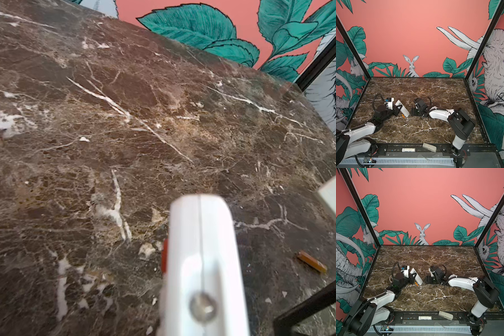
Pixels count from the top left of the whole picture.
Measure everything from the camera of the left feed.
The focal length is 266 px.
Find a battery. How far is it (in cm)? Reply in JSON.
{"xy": [312, 262], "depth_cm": 33.6}
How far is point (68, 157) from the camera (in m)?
0.246
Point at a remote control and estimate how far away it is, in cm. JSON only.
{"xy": [205, 296], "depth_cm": 6.7}
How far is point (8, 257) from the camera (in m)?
0.178
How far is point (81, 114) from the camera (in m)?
0.283
